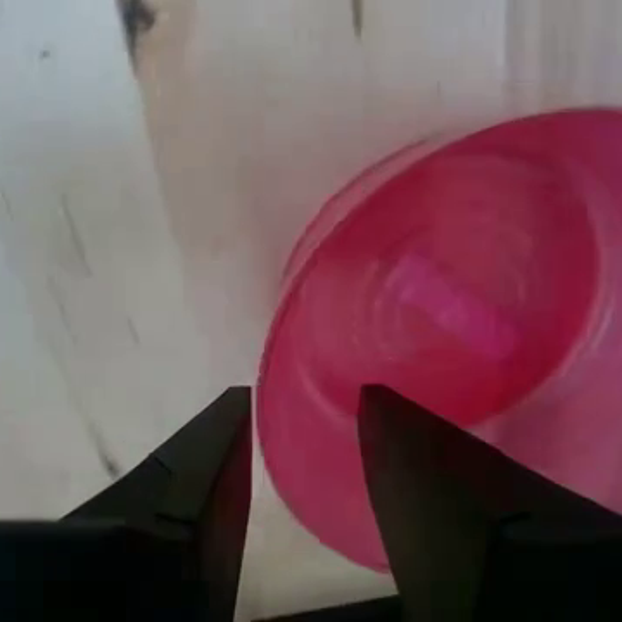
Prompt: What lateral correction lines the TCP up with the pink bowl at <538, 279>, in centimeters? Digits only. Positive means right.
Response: 7.3

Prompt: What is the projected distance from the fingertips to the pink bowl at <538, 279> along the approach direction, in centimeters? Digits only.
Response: 5.5

